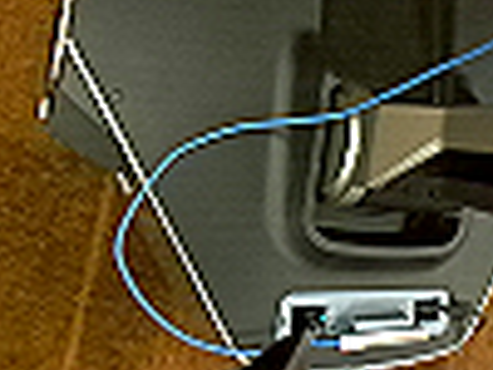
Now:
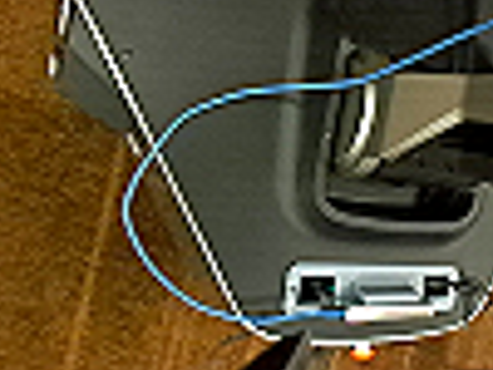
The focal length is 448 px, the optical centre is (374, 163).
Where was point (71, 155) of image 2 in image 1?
[59, 194]
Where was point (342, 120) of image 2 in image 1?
[328, 153]
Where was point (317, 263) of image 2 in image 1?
[310, 293]
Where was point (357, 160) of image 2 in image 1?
[344, 190]
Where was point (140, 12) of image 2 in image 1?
[131, 56]
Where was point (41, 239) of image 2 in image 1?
[29, 280]
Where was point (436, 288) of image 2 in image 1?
[426, 313]
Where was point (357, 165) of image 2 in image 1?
[343, 195]
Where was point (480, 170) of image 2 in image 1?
[463, 195]
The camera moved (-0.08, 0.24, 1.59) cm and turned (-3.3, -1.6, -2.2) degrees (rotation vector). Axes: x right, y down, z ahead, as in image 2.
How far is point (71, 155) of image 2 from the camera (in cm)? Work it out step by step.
Match in image 1: (59, 194)
Lens distortion: small
Corrected for the turn = (59, 194) rotated by (3.3, 1.6, 2.2) degrees = (77, 156)
Parallax in x = 77 - 71 = 6 px, too small to triangulate
Estimated depth ≈ 62.8 cm
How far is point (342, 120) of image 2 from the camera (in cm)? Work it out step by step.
Match in image 1: (328, 153)
Lens distortion: small
Corrected for the turn = (328, 153) rotated by (3.3, 1.6, 2.2) degrees = (341, 126)
Parallax in y = 126 - 120 = 6 px, too small to triangulate
Estimated depth ≈ 41.7 cm
